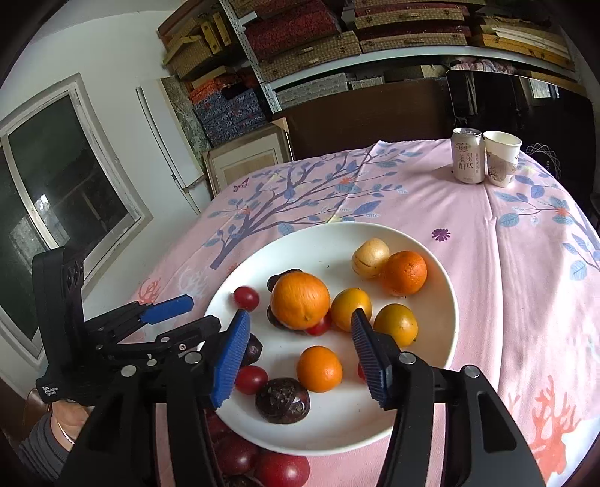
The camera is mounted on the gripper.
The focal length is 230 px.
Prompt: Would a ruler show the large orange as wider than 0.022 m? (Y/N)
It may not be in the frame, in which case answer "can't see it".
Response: Y.

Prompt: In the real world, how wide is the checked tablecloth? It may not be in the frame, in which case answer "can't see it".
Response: can't see it

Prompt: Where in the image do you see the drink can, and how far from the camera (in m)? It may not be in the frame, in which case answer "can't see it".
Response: x=467, y=155, 0.281 m

